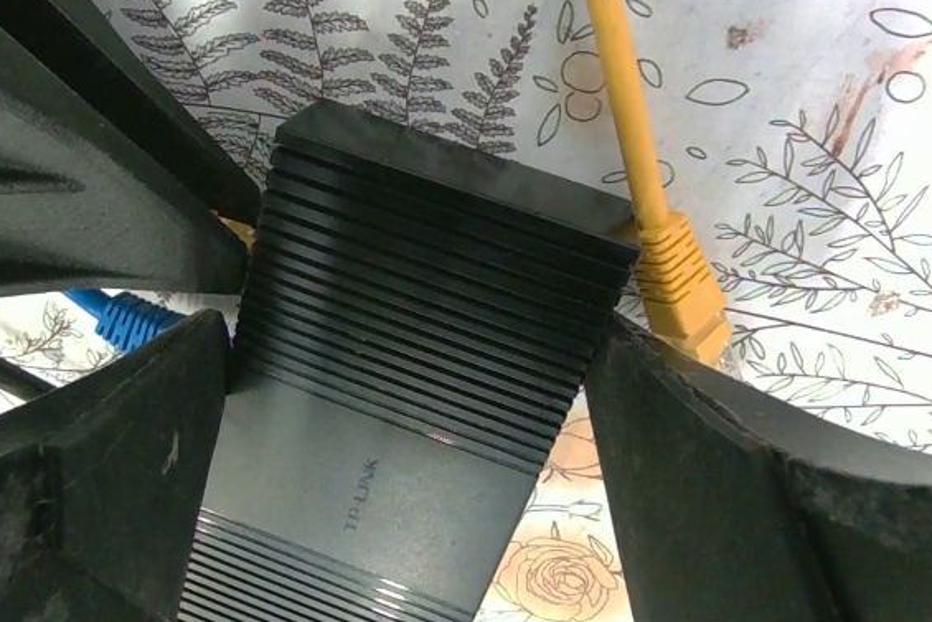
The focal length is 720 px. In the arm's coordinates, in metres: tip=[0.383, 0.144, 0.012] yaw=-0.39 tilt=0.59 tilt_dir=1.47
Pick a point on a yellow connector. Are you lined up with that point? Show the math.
Yellow connector: at (677, 282)
Where the gripper would land: (405, 325)
Offset right in the image ≈ 0.053 m
Offset up in the image ≈ 0.013 m
Image right, in the arm's axes = (cos(yaw), sin(yaw)) = (cos(-0.39), sin(-0.39)) = (0.925, -0.380)
Image up, in the arm's axes = (-sin(yaw), cos(yaw)) = (0.380, 0.925)
Move = offset right × image right + offset up × image up = 0.053 × (0.925, -0.380) + 0.013 × (0.380, 0.925) = (0.054, -0.008) m
Target = tip + move = (0.383, 0.144) + (0.054, -0.008) = (0.437, 0.136) m
Distance to move = √(0.054² + (-0.008)²) = 0.055 m
Lined up (within 0.02 m)? 0.055 ≥ 0.02, so no
